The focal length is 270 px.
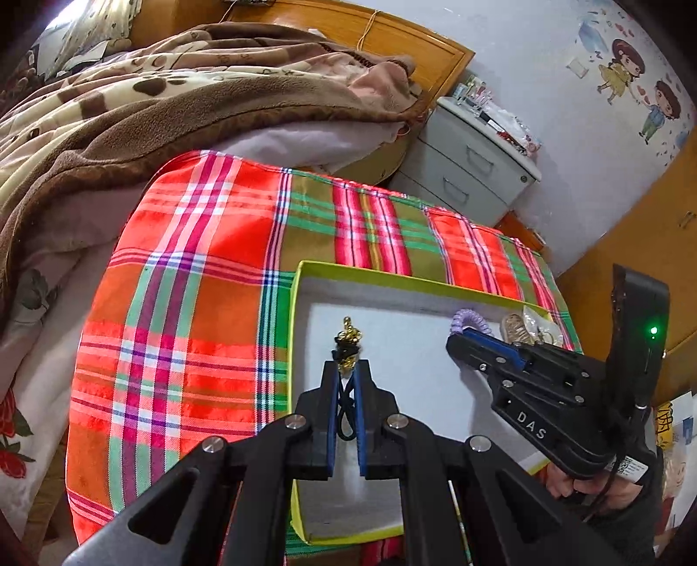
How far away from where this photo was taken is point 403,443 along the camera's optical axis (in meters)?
0.070

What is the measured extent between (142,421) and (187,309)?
0.071 meters

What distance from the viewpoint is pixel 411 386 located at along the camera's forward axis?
0.549ft

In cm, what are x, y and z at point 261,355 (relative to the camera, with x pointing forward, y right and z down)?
(14.6, -4.7, 3.2)

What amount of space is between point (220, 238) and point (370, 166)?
60.8 centimetres

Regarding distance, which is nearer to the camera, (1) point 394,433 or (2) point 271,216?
(1) point 394,433

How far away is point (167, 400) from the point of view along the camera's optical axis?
0.111 metres

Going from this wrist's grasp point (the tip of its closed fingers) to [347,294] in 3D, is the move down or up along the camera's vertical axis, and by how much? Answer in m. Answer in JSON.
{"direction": "up", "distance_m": 0.038}

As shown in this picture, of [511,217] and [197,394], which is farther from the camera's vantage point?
[511,217]

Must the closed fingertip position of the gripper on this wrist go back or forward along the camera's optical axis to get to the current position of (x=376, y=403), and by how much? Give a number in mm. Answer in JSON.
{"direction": "back", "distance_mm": 41}

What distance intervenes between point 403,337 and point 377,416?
10.8 centimetres

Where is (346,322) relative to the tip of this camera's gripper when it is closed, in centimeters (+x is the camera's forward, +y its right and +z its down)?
(4.3, 0.1, -2.0)

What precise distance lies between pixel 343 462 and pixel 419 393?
2.73 inches

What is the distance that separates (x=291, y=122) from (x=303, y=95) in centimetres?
8.9

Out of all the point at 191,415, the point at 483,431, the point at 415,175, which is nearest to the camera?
the point at 191,415

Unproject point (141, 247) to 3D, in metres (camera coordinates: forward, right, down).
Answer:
(0.144, -0.141, -0.036)

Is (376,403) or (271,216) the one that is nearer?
(376,403)

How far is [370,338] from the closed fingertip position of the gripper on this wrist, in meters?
0.049

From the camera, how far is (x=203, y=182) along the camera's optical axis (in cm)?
19.0

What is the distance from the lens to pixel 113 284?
126 mm

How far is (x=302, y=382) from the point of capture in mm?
145

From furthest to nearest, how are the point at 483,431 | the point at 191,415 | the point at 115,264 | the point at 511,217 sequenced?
1. the point at 511,217
2. the point at 483,431
3. the point at 115,264
4. the point at 191,415

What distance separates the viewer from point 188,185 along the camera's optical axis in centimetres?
18.5

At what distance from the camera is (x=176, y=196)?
178 mm

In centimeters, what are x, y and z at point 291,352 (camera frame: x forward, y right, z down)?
(12.1, -2.5, 2.4)

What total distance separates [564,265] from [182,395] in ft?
5.243

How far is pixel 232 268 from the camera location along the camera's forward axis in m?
0.163
